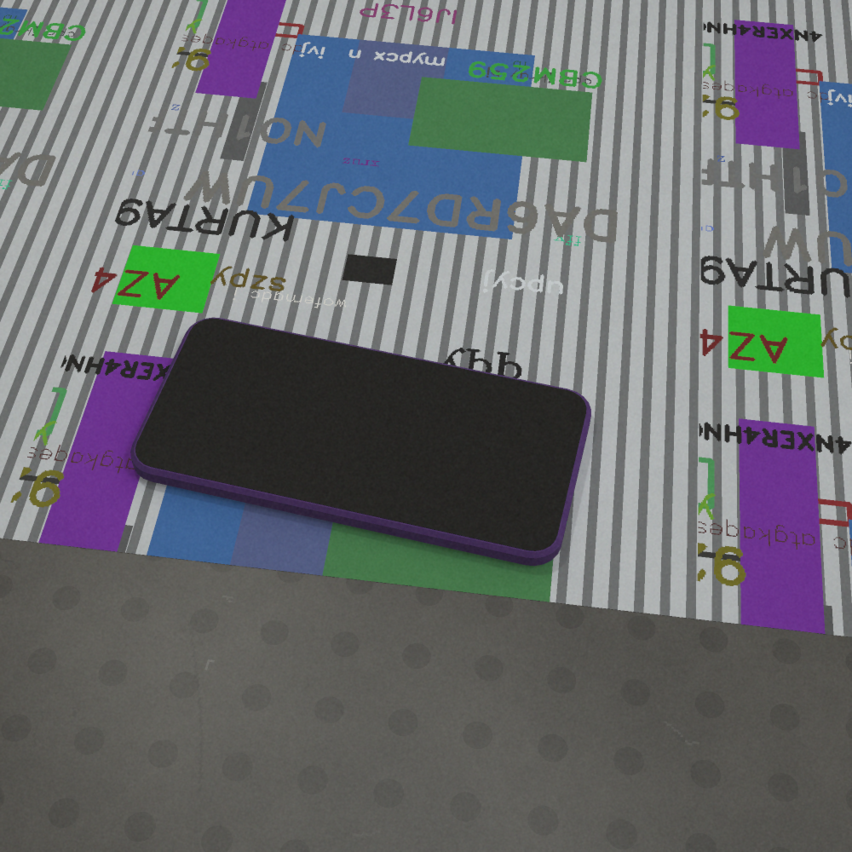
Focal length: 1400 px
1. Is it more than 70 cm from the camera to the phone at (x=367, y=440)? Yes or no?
No
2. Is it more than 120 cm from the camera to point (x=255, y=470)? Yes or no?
No
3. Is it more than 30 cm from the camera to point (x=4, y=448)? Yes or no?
Yes
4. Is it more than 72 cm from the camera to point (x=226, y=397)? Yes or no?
No
